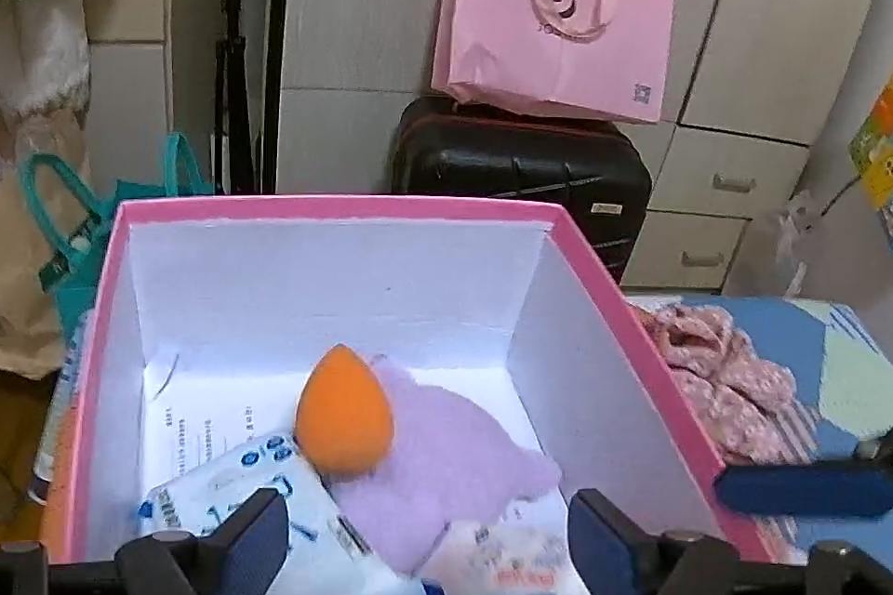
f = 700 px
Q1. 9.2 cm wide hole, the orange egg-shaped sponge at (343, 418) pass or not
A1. yes

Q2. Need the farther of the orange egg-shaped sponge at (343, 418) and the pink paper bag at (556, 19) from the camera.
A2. the pink paper bag

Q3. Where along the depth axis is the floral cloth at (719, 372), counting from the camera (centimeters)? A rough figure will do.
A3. 39 cm

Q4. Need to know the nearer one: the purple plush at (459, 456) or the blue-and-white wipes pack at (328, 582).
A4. the blue-and-white wipes pack

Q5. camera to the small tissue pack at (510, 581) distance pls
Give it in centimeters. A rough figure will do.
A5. 22 cm

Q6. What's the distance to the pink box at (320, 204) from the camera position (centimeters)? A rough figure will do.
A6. 30 cm

